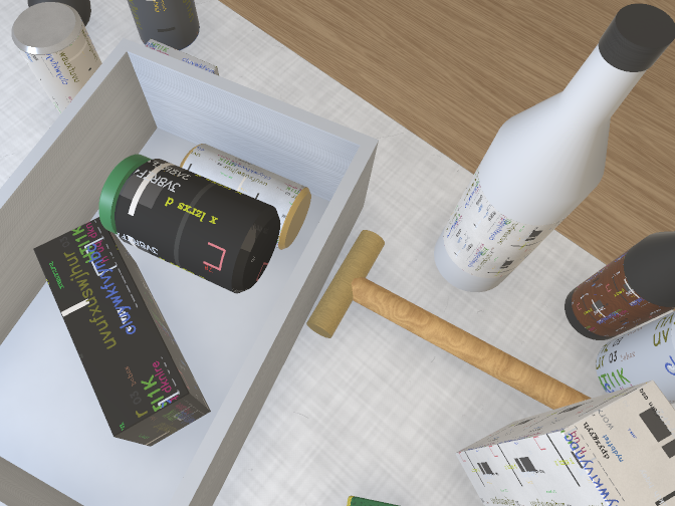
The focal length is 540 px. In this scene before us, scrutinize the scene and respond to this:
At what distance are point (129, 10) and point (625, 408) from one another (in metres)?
0.677

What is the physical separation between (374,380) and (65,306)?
274 mm

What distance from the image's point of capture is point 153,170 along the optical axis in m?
0.406

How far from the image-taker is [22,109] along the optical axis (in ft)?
1.962

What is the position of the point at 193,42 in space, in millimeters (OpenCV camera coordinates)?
(-177, -258, 651)

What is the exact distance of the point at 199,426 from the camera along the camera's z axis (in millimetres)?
474

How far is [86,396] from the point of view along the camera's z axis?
47.7 centimetres

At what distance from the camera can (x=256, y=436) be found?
18.80 inches

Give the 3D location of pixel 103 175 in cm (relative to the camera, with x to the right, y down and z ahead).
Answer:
(-23.8, -7.9, 53.6)

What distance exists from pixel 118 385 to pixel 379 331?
0.801ft

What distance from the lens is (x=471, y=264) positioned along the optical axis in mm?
493

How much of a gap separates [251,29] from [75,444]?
0.505 metres

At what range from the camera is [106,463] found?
0.457 meters

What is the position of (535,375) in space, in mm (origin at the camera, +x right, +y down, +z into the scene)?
(174, 108, 491)

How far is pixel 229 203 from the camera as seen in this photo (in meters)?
0.396

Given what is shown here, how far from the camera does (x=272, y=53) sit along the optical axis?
65.1 centimetres
